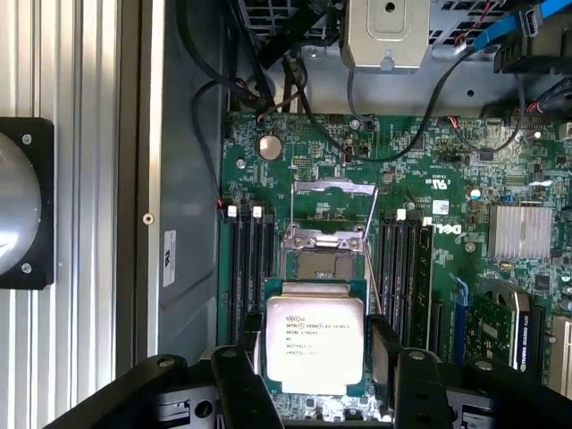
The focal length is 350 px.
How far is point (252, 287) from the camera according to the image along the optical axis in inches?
11.93

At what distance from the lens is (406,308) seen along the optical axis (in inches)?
11.66

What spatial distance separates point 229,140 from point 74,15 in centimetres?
19.4

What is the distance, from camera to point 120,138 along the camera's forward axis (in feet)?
0.487

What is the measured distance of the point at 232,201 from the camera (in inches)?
11.91

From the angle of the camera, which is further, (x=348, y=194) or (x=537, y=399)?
(x=348, y=194)

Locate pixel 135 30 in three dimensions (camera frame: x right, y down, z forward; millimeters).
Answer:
(-63, -79, 147)

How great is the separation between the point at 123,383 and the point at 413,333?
260 millimetres

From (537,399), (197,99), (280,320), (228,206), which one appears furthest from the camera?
(228,206)

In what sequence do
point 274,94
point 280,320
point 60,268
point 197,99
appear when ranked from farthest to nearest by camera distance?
point 60,268 > point 274,94 > point 197,99 > point 280,320

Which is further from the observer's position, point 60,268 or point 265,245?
point 60,268

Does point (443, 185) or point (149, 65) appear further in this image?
point (443, 185)

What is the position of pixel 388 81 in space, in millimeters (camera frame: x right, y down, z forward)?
(90, -120, 308)

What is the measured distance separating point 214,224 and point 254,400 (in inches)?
8.66

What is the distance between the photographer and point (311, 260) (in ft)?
0.970

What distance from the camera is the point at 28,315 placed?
1.122 feet

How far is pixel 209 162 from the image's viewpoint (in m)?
0.262

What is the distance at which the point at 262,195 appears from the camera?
11.87 inches

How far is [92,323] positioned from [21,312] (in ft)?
0.237

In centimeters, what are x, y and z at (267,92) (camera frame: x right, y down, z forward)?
(-1.6, -10.9, 30.4)

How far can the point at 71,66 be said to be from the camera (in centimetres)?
32.7

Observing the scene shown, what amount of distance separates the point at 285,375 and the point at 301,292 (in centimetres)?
3.3

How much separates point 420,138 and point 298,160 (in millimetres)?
103
